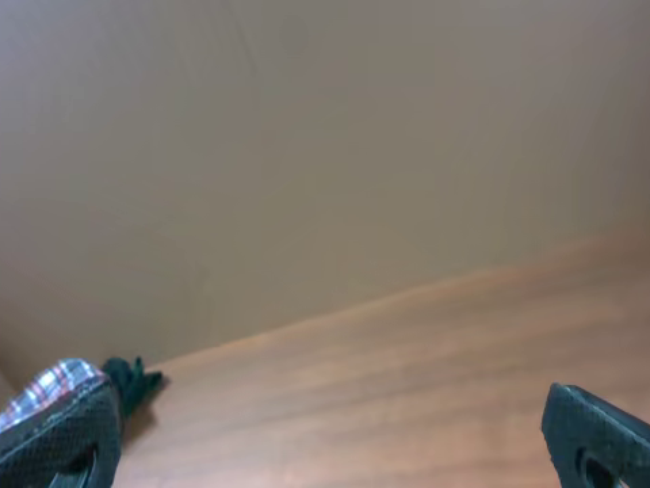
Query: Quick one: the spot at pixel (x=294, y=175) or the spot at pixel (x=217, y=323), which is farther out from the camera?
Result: spot at pixel (x=217, y=323)
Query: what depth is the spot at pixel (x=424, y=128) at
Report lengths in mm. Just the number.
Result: 557
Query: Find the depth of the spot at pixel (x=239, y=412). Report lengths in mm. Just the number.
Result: 565
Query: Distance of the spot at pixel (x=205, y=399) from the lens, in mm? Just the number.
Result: 641
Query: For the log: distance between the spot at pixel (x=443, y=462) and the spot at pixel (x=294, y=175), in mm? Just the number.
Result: 410
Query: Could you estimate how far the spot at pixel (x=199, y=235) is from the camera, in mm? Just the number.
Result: 703
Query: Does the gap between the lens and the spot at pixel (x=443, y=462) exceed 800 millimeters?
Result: no
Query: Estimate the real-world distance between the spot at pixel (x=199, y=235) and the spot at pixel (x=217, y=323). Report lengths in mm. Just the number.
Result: 168
